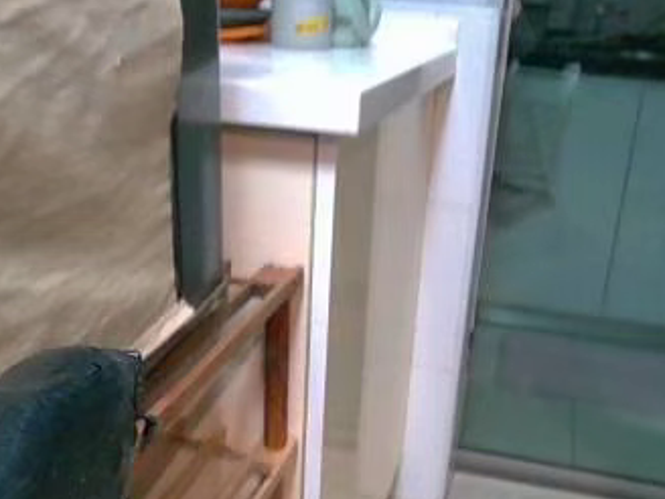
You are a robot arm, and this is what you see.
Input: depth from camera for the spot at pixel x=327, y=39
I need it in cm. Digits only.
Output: 103.8
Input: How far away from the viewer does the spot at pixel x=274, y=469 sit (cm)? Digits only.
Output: 78.2
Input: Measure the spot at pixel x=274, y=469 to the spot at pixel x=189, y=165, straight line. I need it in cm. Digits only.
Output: 35.7
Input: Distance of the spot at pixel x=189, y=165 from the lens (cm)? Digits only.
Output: 54.5
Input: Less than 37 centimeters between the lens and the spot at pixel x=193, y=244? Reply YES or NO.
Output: NO
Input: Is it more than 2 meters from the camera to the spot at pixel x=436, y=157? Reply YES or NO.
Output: NO
